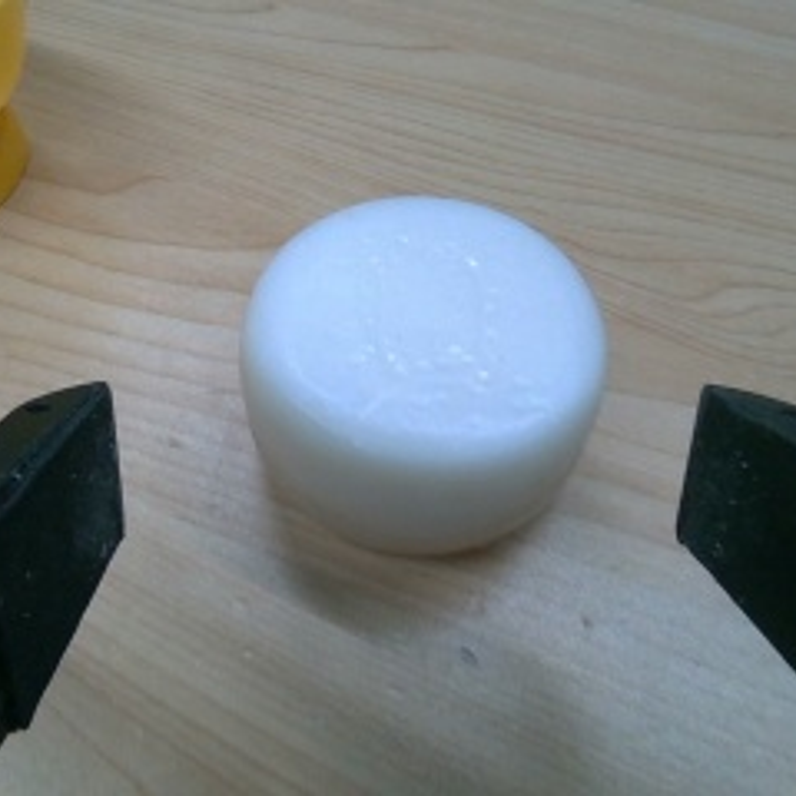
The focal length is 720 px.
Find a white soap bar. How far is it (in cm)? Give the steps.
Position in the image: (422, 356)
Edges: (243, 374), (601, 374)
Span in the image = 601 - 243 = 358 px
Real span ≈ 5.9 cm
Distance = focal length × real span / span in the image = 720 × 5.9 / 358 = 11.9 cm
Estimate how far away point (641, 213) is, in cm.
19.1
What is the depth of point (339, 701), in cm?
12.3
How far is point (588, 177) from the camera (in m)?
0.199
